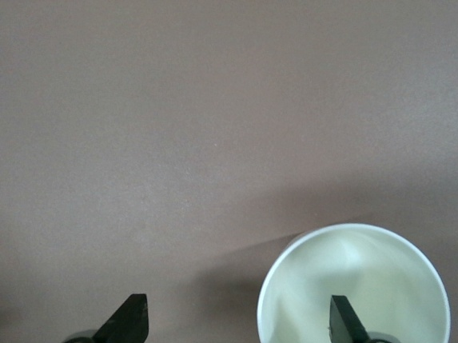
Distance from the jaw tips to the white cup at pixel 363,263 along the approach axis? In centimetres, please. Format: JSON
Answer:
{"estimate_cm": 3.7}
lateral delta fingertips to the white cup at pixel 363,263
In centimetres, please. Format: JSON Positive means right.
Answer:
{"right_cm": 7.8}
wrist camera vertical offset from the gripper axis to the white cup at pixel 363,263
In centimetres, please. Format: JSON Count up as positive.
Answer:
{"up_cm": 1.5}
